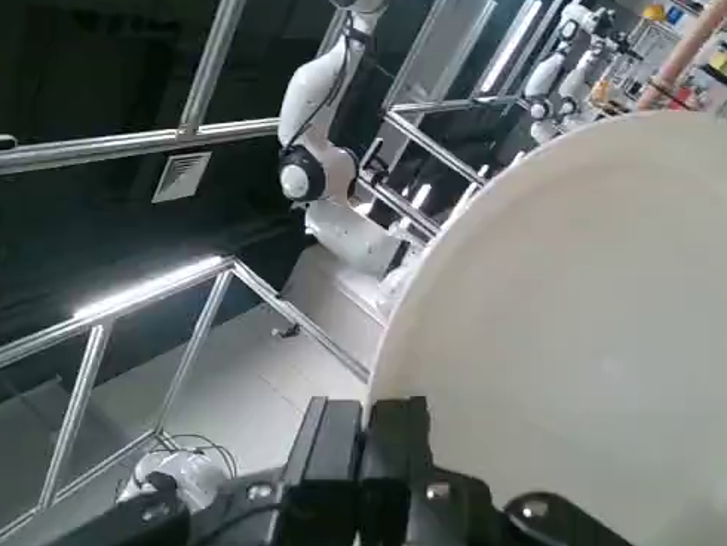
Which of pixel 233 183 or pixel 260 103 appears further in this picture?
pixel 233 183

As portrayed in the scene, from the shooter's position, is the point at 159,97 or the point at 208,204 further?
the point at 208,204

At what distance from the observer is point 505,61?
5.268 metres

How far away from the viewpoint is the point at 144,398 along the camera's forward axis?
5.016m

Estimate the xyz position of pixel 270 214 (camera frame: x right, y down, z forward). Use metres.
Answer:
(-0.910, -0.587, 5.754)

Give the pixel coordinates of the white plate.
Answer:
(625, 344)

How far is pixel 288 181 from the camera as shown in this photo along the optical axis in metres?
1.184

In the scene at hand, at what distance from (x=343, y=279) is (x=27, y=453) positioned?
117.75 inches

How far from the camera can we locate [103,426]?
473.7 centimetres

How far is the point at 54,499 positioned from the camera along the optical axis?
2394 mm

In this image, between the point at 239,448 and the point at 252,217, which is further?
the point at 252,217

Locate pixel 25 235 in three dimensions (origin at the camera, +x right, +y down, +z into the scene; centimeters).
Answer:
(-213.9, -24.6, 378.0)

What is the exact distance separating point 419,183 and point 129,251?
3190mm

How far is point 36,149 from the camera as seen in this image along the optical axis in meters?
1.224

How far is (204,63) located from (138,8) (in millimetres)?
1862

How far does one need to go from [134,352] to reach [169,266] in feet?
2.572

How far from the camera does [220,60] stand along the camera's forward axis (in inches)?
57.41

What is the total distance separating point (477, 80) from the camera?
5.543 meters
